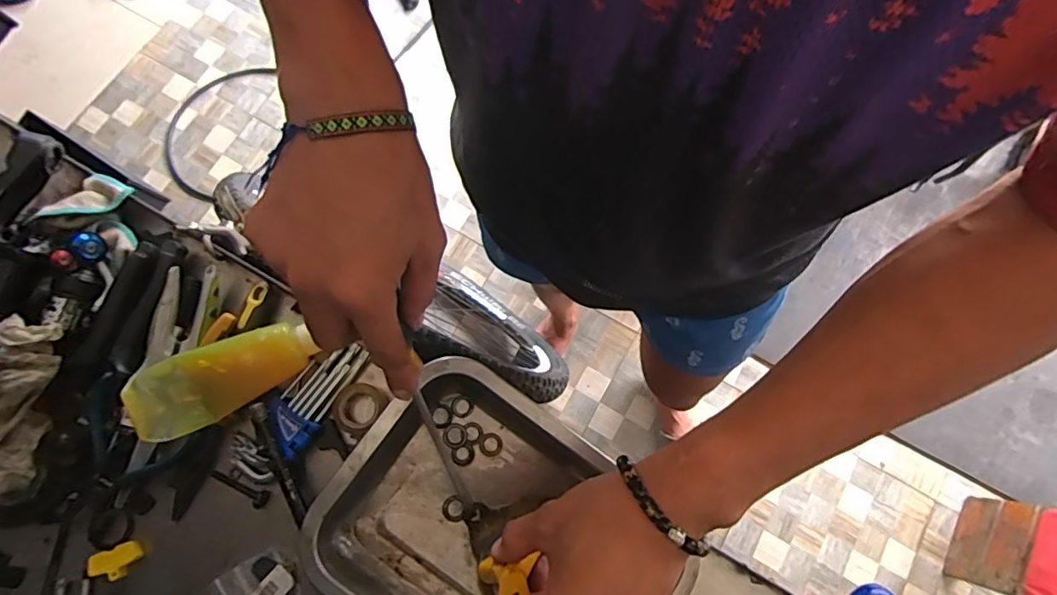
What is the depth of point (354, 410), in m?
0.44
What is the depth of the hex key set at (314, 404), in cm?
44.3
